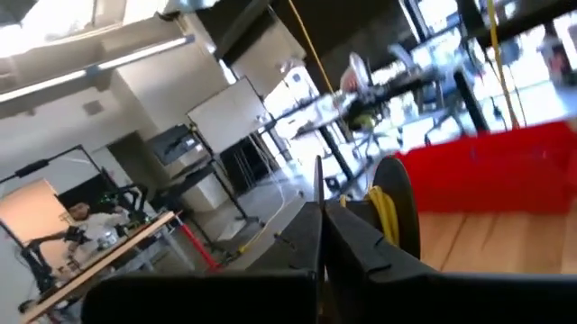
What's the range from the camera to the spot at [552, 269]?
Answer:
0.3 m
Distance from camera to the spot at [427, 203]: does it exceed 0.4 m? Reply YES or NO.
Answer:
YES
What's the depth of the spot at [455, 111] in this frame?
Answer:
2.8 m
camera to the spot at [116, 274] distance pls
Answer:
2.8 m
Work out how far the spot at [526, 234] is from the camera's viewpoint.
Answer:
0.4 m
Which object lies further away from the lens, the spot at [94, 278] or the spot at [225, 53]?
Answer:
the spot at [225, 53]
